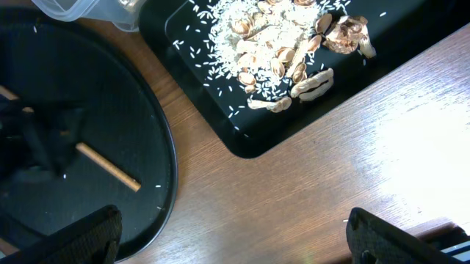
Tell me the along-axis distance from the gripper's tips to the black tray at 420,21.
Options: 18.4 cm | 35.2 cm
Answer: 18.4 cm
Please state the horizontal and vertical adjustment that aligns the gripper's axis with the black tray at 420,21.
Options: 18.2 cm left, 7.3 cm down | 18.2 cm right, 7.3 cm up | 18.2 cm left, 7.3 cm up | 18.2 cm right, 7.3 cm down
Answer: 18.2 cm right, 7.3 cm up
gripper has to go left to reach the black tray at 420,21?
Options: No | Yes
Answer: No
